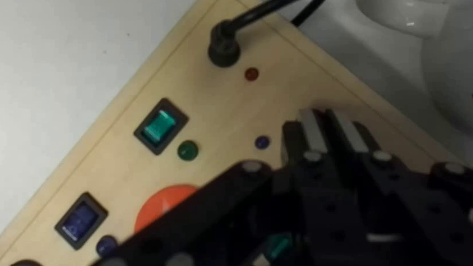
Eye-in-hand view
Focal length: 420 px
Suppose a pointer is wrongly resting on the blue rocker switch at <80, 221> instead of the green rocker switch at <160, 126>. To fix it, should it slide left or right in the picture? right
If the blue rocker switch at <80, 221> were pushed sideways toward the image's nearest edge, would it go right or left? left
